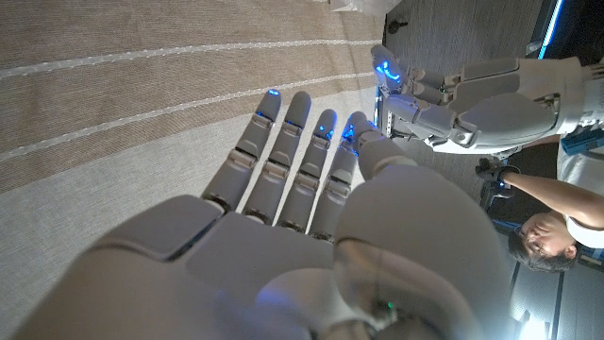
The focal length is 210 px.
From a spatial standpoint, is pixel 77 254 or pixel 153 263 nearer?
pixel 153 263

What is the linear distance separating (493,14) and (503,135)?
1.78 m

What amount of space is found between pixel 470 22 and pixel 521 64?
1.75m

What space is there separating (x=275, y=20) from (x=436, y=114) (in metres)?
0.55

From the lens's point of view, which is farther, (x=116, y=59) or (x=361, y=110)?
(x=361, y=110)

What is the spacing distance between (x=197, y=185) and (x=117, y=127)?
21.0cm

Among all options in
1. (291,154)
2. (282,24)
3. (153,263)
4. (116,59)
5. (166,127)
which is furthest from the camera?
(282,24)

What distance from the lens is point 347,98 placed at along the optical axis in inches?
34.85

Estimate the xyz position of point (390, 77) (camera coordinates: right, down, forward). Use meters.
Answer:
(0.095, -0.104, 0.236)

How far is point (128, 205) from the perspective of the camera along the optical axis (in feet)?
1.64

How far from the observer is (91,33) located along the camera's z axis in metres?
0.39

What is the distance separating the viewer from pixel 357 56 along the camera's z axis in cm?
84.1

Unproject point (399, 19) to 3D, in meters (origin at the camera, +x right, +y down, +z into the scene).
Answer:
(0.775, -1.204, 1.730)

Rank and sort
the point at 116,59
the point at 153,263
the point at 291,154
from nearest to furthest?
1. the point at 153,263
2. the point at 291,154
3. the point at 116,59

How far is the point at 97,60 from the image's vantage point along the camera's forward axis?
39.9 centimetres

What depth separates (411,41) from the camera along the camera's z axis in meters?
1.73

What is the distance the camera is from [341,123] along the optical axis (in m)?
0.90

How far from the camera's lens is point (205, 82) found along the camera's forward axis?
52.7 cm

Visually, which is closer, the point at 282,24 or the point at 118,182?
the point at 118,182

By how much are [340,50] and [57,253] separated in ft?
3.08

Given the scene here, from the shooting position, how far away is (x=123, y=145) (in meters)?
0.46

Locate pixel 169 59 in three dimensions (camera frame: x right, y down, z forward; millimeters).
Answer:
(-305, -243, 469)

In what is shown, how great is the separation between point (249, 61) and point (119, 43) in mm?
276
